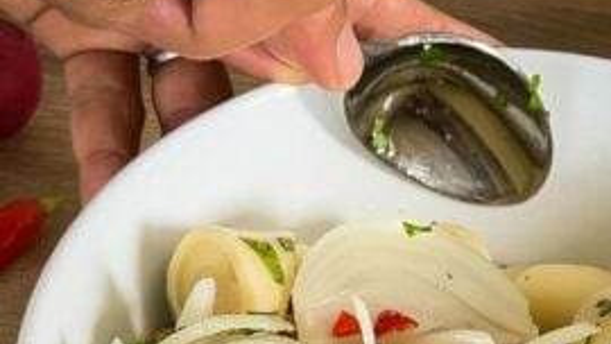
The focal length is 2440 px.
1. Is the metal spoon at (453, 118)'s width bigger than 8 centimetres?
no
